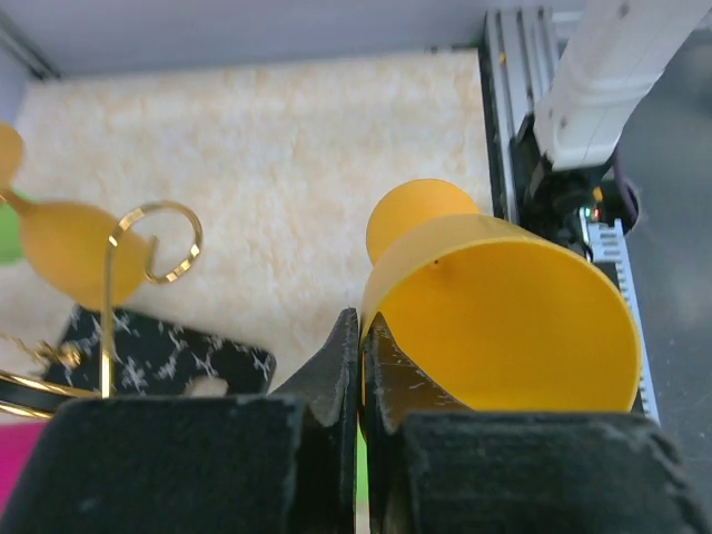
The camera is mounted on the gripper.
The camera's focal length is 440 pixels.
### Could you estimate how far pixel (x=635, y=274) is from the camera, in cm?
48.5

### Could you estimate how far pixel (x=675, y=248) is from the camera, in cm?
49.2

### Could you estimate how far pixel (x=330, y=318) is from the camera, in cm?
50.9

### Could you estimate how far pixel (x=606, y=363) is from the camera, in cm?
13.7

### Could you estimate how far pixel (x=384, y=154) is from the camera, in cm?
57.2

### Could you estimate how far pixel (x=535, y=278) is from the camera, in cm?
16.3

